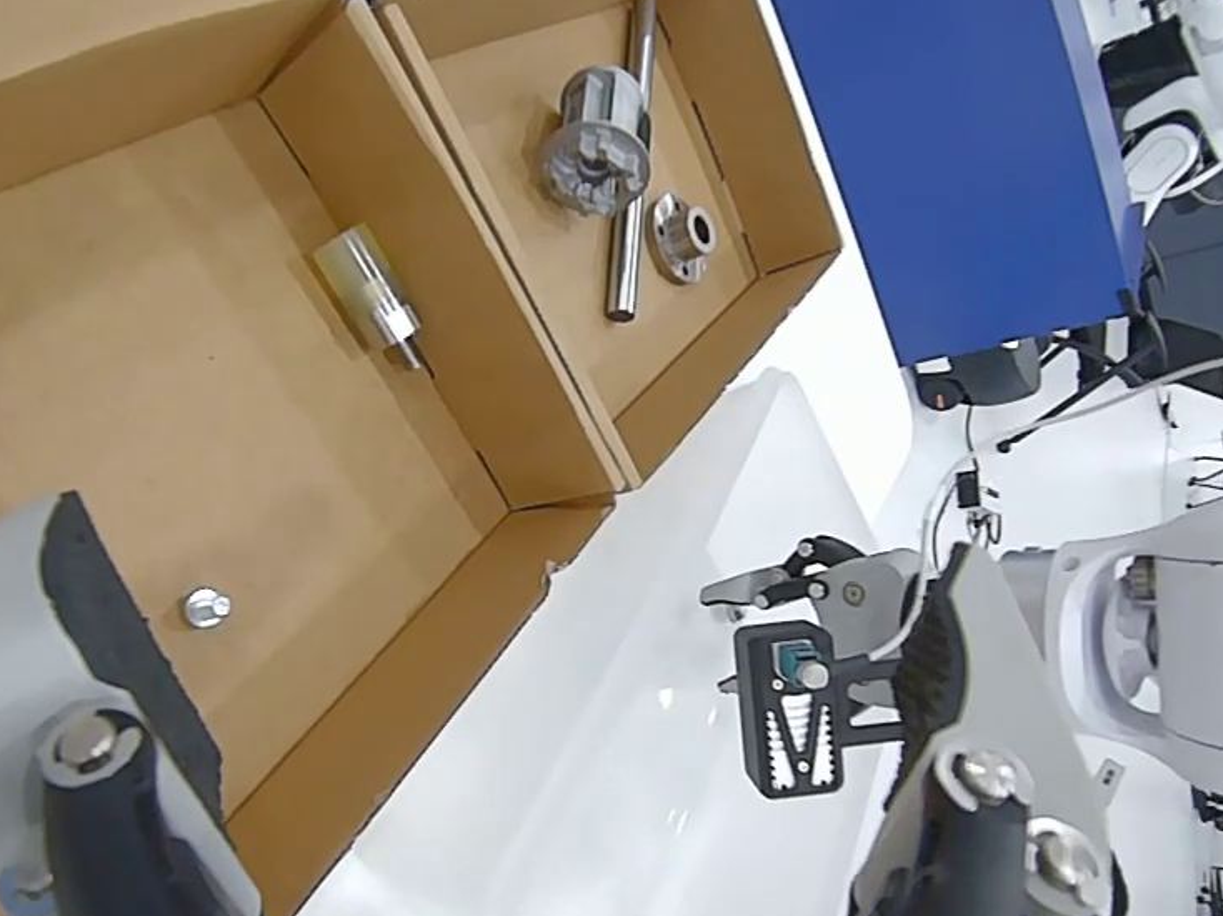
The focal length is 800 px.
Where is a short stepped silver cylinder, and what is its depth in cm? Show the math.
Location: (372, 287)
Edges: (335, 238), (412, 368)
Apparent span = √((412 - 335)² + (368 - 238)²) = 151 px
True span ≈ 5.9 cm
Depth = focal length × true span / apparent span = 800 × 5.9 / 151 = 31.3 cm
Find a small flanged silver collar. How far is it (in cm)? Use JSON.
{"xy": [682, 235], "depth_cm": 49.1}
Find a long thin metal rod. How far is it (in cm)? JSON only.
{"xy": [622, 273], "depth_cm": 44.8}
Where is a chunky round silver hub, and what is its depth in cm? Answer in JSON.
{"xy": [589, 142], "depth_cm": 39.4}
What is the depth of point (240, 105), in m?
0.301
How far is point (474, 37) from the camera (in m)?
0.380
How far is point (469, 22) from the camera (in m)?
0.353
